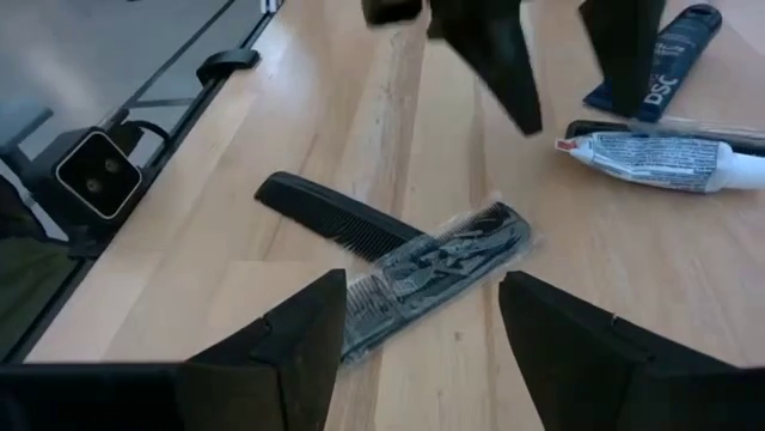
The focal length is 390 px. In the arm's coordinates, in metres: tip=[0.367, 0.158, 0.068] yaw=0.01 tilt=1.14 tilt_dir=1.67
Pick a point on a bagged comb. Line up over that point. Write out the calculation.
Bagged comb: at (435, 260)
Spot straight below the gripper: (441, 379)
Gap right in the image ≈ 0.003 m
Gap up in the image ≈ 0.055 m
Image right, in the arm's axes = (cos(yaw), sin(yaw)) = (cos(0.01), sin(0.01)) = (1.000, 0.010)
Image up, in the arm's axes = (-sin(yaw), cos(yaw)) = (-0.010, 1.000)
Move = gap right × image right + gap up × image up = 0.003 × (1.000, 0.010) + 0.055 × (-0.010, 1.000) = (0.002, 0.055) m
New position = tip + move = (0.367, 0.158) + (0.002, 0.055) = (0.369, 0.213) m
Distance to move = √(0.002² + 0.055²) = 0.055 m
Already lined up (within 0.02 m)? 0.055 ≥ 0.02, so no
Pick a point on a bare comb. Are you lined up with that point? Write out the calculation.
Bare comb: at (338, 216)
Spot straight below the gripper: (441, 379)
Gap right in the image ≈ -0.050 m
Gap up in the image ≈ 0.094 m
Image right, in the arm's axes = (cos(yaw), sin(yaw)) = (cos(0.01), sin(0.01)) = (1.000, 0.010)
Image up, in the arm's axes = (-sin(yaw), cos(yaw)) = (-0.010, 1.000)
Move = gap right × image right + gap up × image up = -0.050 × (1.000, 0.010) + 0.094 × (-0.010, 1.000) = (-0.051, 0.093) m
New position = tip + move = (0.367, 0.158) + (-0.051, 0.093) = (0.316, 0.251) m
Distance to move = √((-0.051)² + 0.093²) = 0.106 m
Lined up (within 0.02 m)? 0.106 ≥ 0.02, so no
